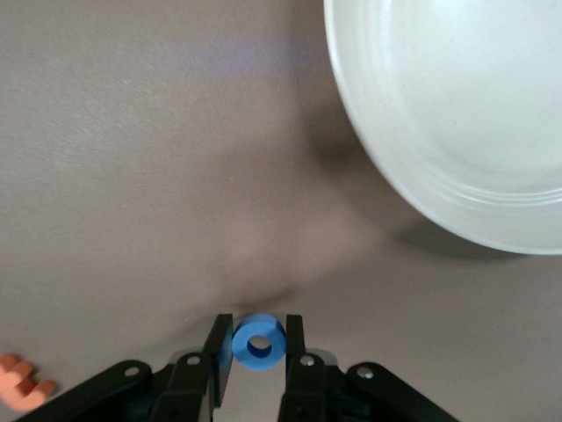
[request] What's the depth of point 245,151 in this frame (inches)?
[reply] Looks like 5.9 inches.
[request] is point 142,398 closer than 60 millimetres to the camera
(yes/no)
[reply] No
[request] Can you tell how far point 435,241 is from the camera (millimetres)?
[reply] Estimated at 164 millimetres.
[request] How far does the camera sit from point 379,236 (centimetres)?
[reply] Somewhere near 16.2 centimetres.
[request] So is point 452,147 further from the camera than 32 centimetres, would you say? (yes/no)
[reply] No
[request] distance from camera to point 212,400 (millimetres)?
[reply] Depth: 118 millimetres.
